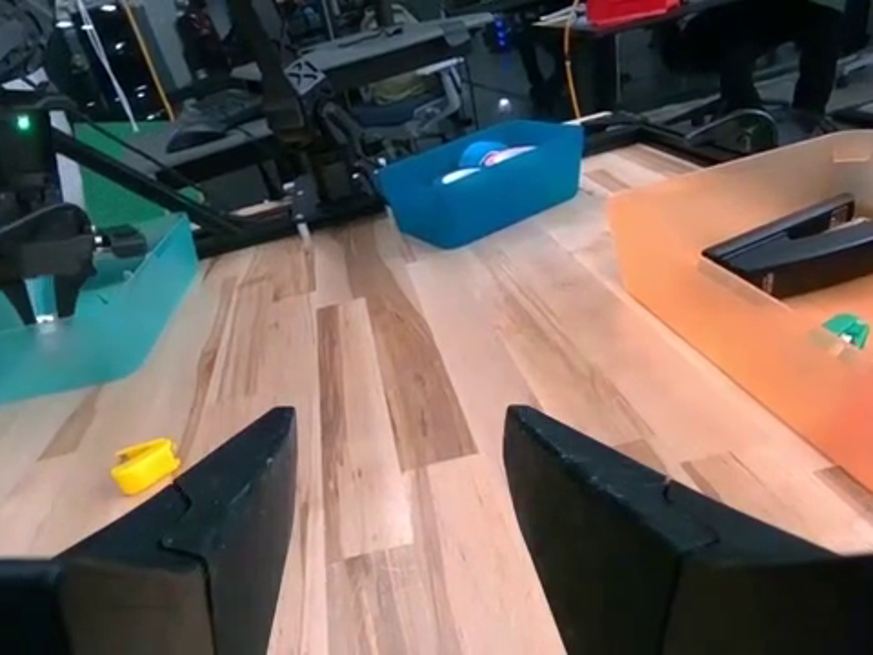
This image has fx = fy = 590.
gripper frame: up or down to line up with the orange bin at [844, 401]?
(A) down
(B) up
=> (A) down
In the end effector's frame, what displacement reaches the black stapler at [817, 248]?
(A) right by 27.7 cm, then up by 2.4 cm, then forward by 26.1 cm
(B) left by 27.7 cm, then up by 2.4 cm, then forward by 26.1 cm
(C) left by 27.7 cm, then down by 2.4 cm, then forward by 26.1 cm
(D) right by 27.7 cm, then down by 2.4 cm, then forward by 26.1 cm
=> (D) right by 27.7 cm, then down by 2.4 cm, then forward by 26.1 cm
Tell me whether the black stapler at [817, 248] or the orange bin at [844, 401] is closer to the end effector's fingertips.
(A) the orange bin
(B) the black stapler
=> (A) the orange bin
